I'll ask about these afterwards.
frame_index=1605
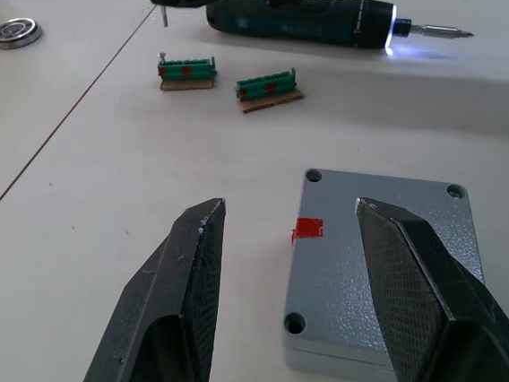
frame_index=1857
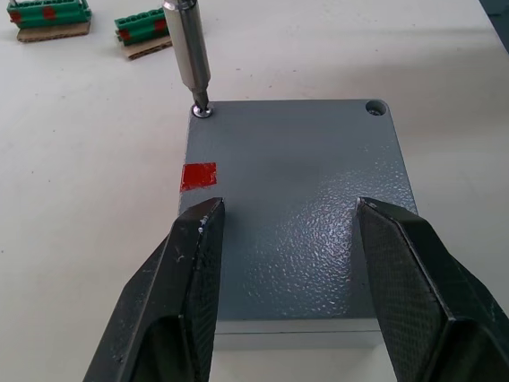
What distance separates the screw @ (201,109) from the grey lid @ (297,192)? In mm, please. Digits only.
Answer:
43
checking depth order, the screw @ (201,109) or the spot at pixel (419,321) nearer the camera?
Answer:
spot at pixel (419,321)
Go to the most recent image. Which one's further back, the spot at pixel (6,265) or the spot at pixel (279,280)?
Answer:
spot at pixel (6,265)
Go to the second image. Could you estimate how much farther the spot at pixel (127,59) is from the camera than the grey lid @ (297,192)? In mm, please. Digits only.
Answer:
116
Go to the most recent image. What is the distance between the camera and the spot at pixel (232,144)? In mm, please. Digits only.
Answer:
115
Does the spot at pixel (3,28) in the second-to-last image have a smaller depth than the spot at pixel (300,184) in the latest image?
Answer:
no
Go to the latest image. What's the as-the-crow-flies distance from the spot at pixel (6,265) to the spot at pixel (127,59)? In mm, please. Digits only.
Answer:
138
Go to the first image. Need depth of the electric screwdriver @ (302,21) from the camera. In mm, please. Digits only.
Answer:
308
